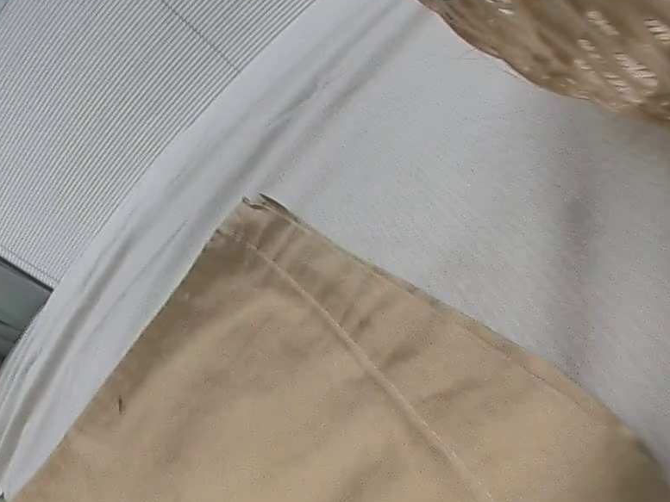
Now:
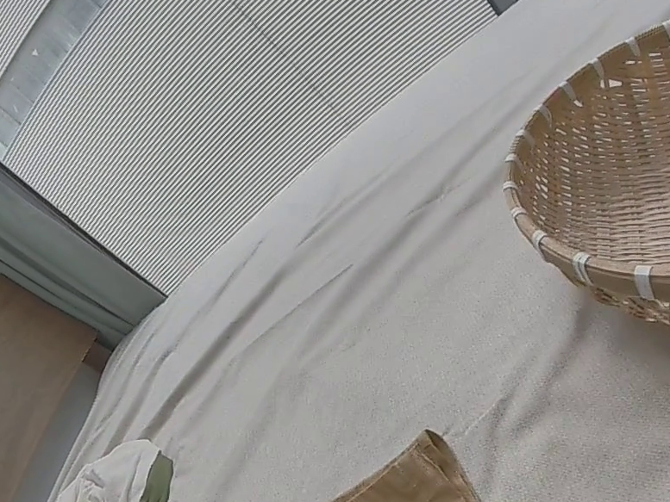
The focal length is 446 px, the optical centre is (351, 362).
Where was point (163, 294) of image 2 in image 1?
[49, 289]
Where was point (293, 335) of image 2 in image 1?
[122, 322]
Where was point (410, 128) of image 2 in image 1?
[294, 46]
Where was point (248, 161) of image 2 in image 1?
[128, 126]
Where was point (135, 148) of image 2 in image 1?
[1, 127]
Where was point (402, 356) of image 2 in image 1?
hidden
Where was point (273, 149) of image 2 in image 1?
[155, 109]
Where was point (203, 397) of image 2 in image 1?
[42, 418]
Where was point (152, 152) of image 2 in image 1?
[19, 129]
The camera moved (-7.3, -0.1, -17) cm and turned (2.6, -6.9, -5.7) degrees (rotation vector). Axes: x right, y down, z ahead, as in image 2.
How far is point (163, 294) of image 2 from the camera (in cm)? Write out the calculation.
Same point in image 1: (49, 289)
Lens distortion: too large to triangulate
Depth ≈ 137.6 cm
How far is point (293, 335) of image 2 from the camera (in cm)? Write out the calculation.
Same point in image 1: (122, 322)
Lens distortion: too large to triangulate
Depth ≈ 53.6 cm
